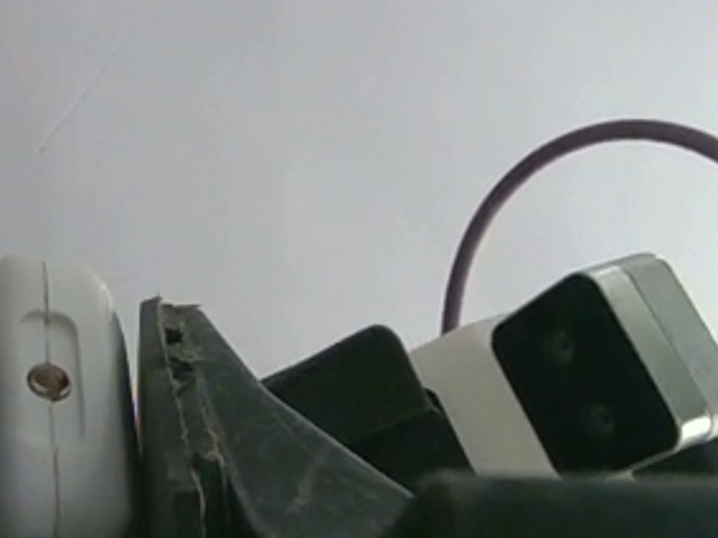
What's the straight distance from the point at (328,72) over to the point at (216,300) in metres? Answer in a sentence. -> A straight line from the point at (328,72) to the point at (216,300) would be 0.20 meters long.
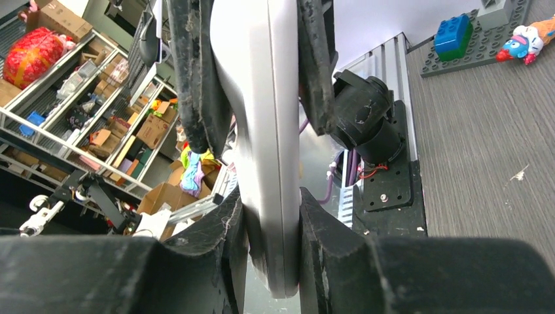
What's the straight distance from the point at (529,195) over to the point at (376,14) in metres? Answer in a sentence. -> A straight line from the point at (529,195) to the point at (376,14) would be 0.45 meters long.
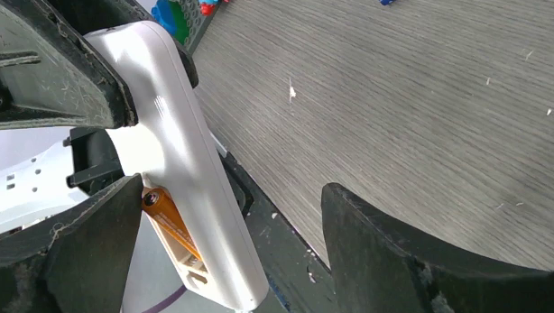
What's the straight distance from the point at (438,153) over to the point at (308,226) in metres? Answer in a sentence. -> A straight line from the point at (438,153) to the point at (308,226) would be 0.13 meters long.
